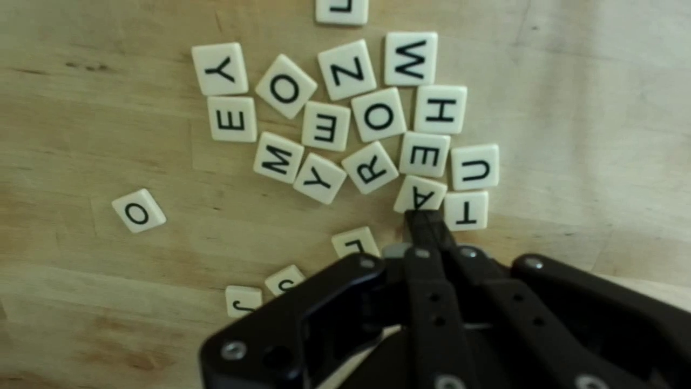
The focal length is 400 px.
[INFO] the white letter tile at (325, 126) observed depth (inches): 6.4
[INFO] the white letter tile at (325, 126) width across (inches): 0.7
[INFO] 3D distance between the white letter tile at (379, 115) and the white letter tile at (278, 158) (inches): 1.8
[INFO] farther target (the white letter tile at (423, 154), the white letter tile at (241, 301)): white letter tile at (241, 301)
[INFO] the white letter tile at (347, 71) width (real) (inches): 0.7
